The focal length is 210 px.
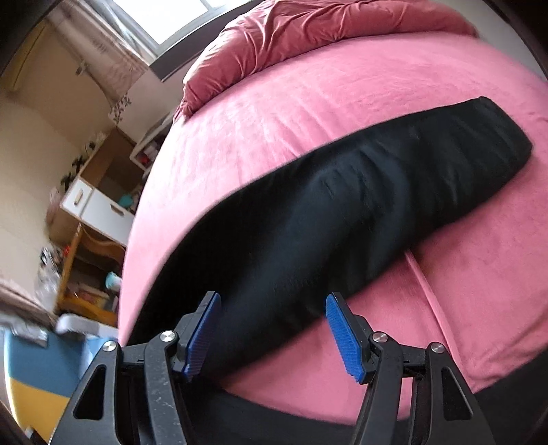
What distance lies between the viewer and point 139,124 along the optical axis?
4.475ft

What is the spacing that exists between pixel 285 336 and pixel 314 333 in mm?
27

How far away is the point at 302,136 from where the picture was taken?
0.31 meters

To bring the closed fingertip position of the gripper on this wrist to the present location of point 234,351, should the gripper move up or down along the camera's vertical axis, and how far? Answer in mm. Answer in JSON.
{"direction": "down", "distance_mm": 71}

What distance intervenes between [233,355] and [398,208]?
0.20 m

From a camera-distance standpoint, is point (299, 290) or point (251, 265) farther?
point (251, 265)

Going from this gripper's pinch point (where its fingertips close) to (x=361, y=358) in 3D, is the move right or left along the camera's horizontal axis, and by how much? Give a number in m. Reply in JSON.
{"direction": "right", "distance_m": 0.037}

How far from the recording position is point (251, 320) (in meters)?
0.18

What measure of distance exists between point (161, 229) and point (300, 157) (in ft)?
1.03

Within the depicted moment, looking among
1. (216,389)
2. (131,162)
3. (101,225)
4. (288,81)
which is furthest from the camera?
(131,162)

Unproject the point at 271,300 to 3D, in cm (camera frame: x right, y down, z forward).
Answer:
(-0.1, 5.3, 17.5)

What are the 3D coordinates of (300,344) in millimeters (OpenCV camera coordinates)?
(26, 98, 177)

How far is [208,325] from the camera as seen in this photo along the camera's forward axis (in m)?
0.09

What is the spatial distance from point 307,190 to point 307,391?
0.648 feet

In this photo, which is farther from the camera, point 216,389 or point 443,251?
point 216,389

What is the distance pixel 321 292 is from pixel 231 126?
45.5 centimetres

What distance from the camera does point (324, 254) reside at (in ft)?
0.55

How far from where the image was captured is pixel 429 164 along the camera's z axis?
163 mm

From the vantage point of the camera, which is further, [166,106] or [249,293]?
[166,106]

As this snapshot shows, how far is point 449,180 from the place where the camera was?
5.83 inches

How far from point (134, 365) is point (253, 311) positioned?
128 millimetres

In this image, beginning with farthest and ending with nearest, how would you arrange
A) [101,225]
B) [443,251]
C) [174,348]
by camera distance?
[101,225] > [443,251] > [174,348]

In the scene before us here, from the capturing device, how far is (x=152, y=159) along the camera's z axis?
1479mm

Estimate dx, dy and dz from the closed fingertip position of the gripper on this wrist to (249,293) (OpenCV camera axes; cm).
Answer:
(-2.3, 1.5, 6.1)

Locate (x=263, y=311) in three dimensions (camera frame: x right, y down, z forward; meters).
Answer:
(-0.008, 0.063, 0.175)

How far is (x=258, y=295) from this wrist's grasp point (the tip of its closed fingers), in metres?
0.06

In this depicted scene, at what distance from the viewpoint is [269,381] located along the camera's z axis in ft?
0.56
